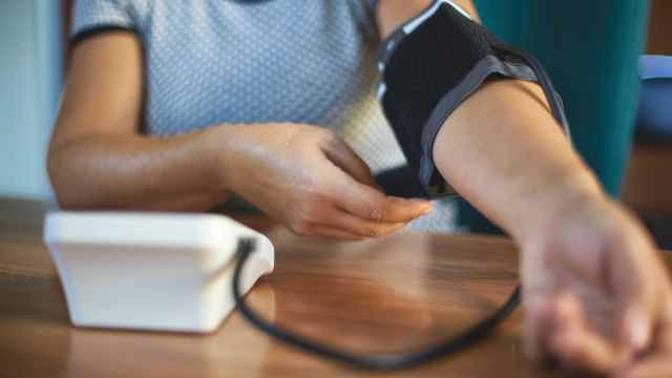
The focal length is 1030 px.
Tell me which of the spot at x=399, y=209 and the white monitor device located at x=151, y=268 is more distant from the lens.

the spot at x=399, y=209

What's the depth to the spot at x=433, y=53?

786mm

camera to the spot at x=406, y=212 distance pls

796mm

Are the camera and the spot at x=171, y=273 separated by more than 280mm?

yes

